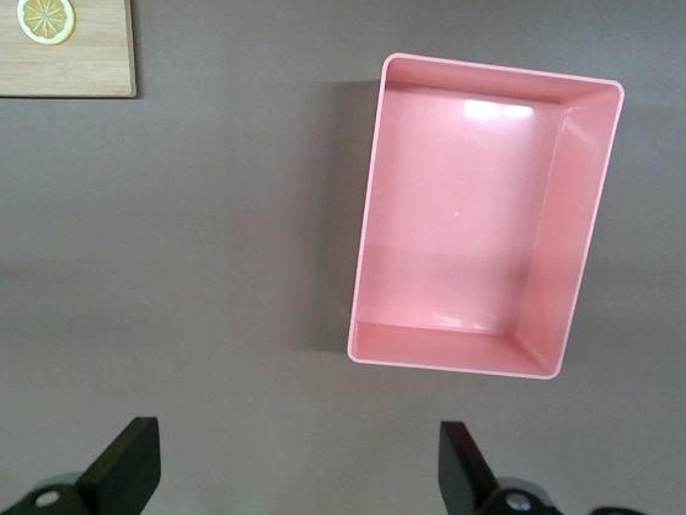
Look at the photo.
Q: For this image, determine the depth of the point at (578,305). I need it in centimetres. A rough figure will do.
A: 62 centimetres
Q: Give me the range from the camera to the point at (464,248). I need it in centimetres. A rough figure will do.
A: 60 centimetres
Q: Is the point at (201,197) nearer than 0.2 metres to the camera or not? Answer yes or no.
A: No
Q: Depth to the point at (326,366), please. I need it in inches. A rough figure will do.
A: 25 inches
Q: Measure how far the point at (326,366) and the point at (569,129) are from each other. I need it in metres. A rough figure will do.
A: 0.42 metres
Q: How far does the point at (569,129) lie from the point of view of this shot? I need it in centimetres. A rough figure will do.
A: 56 centimetres
